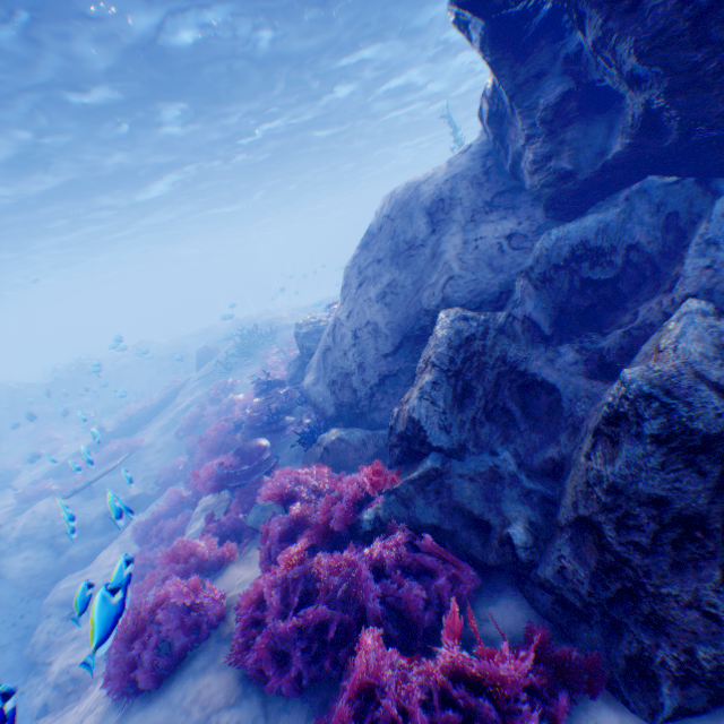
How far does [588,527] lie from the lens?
9.79 feet

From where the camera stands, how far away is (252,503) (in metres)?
6.77

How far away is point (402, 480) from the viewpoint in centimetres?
412

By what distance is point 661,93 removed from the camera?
336 centimetres

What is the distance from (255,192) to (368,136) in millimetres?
11885

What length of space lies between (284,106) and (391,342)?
16.9 m

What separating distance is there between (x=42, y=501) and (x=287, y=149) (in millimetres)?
23227

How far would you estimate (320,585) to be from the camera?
11.5ft

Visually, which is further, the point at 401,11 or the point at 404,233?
the point at 401,11

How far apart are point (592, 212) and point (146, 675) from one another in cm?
813

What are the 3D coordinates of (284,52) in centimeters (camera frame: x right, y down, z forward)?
(-284, -1135, 1328)

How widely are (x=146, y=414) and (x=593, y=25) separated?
2131cm

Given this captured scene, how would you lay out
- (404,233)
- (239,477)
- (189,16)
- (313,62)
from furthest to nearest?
(313,62), (189,16), (239,477), (404,233)

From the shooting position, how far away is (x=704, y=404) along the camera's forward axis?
2.43 metres

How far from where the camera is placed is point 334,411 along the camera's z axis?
775 centimetres

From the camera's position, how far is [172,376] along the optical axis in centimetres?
2873

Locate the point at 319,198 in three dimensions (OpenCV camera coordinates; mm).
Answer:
(-5559, -21421, 47438)

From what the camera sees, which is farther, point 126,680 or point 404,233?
point 404,233

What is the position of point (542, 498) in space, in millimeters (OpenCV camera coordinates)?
(1845, 1394, 3701)

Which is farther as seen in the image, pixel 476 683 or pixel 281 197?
pixel 281 197

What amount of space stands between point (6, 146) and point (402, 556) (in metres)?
19.5

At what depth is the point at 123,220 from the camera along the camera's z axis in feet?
91.5

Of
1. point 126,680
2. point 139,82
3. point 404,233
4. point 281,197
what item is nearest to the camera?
point 126,680
